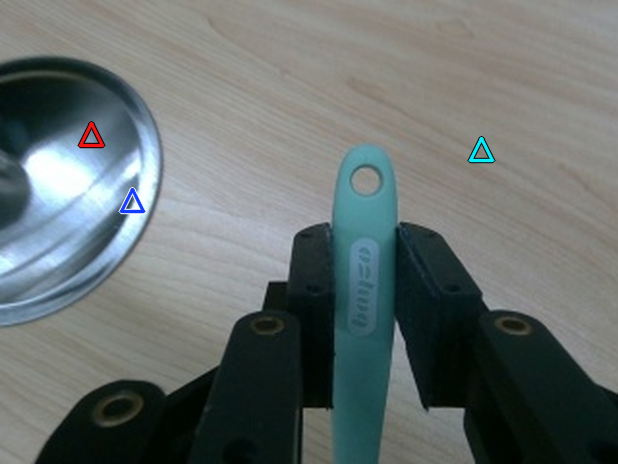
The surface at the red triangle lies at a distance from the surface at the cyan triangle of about 20.2 cm.
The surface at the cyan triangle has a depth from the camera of 21.0 cm.
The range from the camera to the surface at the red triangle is 22.3 cm.
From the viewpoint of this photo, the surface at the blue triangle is 21.2 cm away.
